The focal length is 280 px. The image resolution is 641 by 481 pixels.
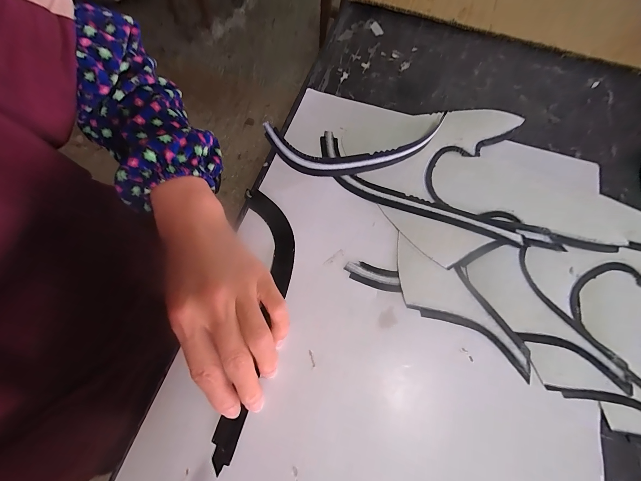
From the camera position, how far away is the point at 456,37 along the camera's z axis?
14.13 inches

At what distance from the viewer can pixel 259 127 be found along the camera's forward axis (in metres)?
1.35

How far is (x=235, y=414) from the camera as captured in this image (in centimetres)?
19.9

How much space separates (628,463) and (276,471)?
0.816 ft

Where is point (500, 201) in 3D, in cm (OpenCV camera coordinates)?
(16.6, -3.6, 25.8)

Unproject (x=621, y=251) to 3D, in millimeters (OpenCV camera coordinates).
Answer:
(264, 9, 245)

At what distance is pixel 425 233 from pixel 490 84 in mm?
221

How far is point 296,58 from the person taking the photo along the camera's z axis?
4.802 feet

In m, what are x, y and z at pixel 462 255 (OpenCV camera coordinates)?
(0.122, 0.013, 0.240)

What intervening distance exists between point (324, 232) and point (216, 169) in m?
0.12

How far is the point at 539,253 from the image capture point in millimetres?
245

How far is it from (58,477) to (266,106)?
4.476 ft

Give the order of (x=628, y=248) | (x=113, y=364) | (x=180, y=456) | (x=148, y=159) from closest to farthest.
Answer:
(x=180, y=456) < (x=148, y=159) < (x=628, y=248) < (x=113, y=364)

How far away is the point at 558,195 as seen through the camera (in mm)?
266

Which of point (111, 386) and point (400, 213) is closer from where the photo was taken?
point (400, 213)

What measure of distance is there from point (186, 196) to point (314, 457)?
0.22 meters

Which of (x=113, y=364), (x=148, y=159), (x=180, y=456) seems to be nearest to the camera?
(x=180, y=456)

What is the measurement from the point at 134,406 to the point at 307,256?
26.7cm

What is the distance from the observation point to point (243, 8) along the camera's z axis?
178.0 centimetres

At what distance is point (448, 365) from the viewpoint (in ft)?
0.72

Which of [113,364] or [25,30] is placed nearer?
[25,30]

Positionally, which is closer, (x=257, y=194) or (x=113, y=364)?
(x=257, y=194)

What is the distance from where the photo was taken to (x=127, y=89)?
10.08 inches
